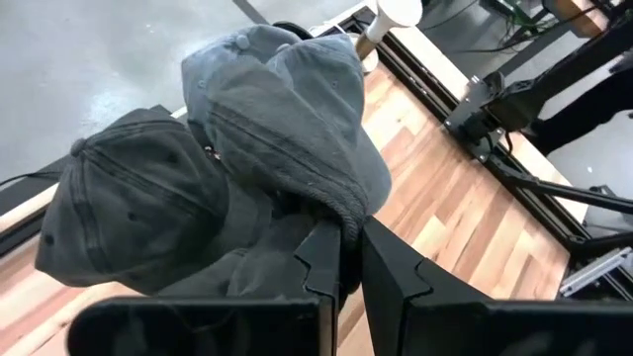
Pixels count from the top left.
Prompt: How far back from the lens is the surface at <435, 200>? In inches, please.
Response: 25.7 in.

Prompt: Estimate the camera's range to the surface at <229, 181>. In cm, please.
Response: 34.7 cm.

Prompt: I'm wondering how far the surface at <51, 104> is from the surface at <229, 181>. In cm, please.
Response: 132.6 cm.

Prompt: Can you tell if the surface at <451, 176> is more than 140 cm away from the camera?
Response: No.

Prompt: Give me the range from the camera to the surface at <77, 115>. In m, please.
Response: 1.250 m.

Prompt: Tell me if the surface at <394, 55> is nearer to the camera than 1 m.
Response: Yes.

